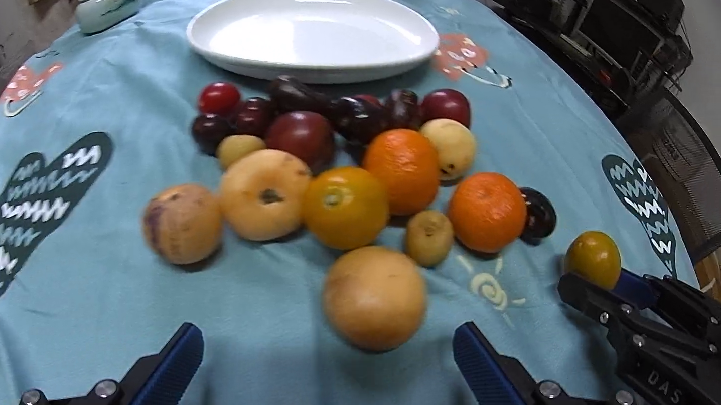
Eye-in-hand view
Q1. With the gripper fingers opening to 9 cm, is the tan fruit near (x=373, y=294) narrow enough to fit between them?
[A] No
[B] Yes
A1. B

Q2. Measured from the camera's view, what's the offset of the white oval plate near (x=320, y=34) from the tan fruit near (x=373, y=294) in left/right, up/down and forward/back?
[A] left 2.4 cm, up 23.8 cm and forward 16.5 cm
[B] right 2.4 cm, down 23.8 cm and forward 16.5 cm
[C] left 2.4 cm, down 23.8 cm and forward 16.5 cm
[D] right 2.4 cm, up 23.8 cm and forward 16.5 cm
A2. A

